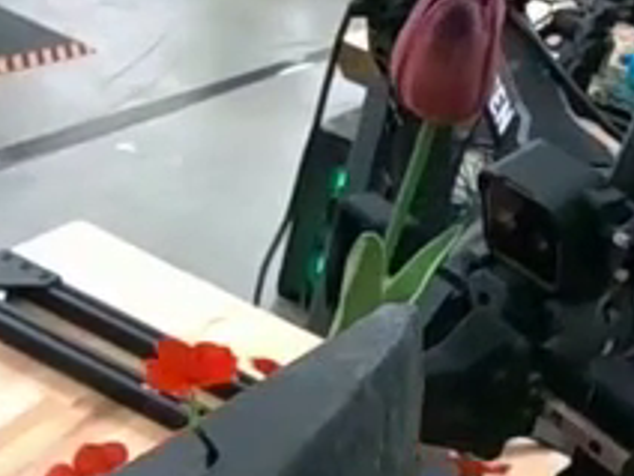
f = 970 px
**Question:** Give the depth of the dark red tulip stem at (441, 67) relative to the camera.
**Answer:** 0.31 m

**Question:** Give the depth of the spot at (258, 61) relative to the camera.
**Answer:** 3.90 m

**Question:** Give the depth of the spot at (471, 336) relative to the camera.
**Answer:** 0.38 m

